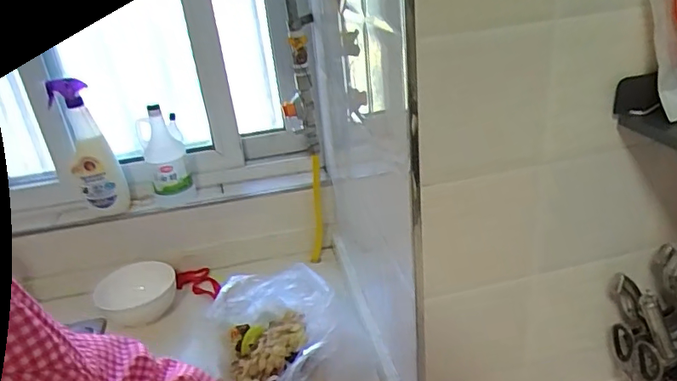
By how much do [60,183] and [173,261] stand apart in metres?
0.32

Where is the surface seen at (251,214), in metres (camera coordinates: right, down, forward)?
(-0.208, 0.058, 1.252)

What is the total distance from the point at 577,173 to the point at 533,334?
23.0 cm

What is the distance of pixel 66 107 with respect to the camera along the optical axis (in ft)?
3.63

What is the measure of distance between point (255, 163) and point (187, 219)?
20.7 cm

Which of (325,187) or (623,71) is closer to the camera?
(623,71)

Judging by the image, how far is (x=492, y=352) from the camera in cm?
69.4

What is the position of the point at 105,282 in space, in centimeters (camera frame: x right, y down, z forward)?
(-52.2, 20.6, 117.4)

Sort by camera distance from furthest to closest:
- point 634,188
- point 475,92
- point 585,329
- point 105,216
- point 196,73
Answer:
point 105,216 → point 196,73 → point 585,329 → point 634,188 → point 475,92

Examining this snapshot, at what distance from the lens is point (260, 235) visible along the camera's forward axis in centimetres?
124.7

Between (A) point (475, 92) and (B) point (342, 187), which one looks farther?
(B) point (342, 187)

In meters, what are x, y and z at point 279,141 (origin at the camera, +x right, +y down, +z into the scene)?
(-0.145, -0.120, 1.289)

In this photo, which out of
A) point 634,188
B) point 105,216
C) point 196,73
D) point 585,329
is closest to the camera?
point 634,188

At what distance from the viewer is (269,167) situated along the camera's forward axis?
4.145 feet

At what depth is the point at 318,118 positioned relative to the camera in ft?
3.76

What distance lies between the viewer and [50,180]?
126.3 cm

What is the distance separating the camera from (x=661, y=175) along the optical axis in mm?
609

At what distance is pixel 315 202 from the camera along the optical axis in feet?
4.11

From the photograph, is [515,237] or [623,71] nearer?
[623,71]

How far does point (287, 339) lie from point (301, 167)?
0.51 m

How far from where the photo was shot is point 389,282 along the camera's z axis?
1.19 meters

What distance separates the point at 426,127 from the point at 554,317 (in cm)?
33.9
